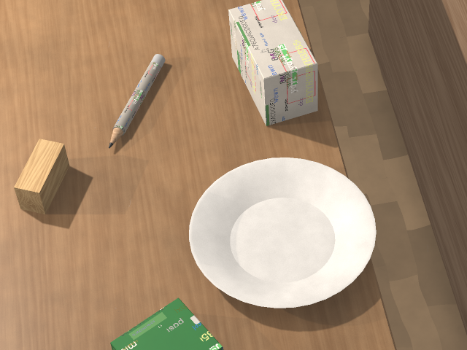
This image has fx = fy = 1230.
Operator: Calculate the distance from the box seen at column 273, row 60 to the block seen at column 41, row 176. Round it.
Robot: 0.3m
Operator: Checking: how far is the box seen at column 273, row 60 from my camera right now? Round it.
Robot: 1.3m
Operator: Would you say the block seen at column 41, row 176 sits under 2m away from the camera?
Robot: Yep
Operator: What's the depth of the marker seen at column 137, row 98 in this frame? Round it.
Robot: 1.4m
Operator: Is the plate seen at column 282, row 232 more distant from the camera than 0.6m?
Robot: Yep
Operator: The surface at column 184, row 243 and the marker seen at column 137, row 98: distance? Round it.
Robot: 0.2m
Operator: Figure out whether the surface at column 413, row 345 or the surface at column 347, row 249 is nearer the camera.
Robot: The surface at column 347, row 249
Operator: How far back from the lens is the surface at column 265, row 192? Round it.
Robot: 1.3m
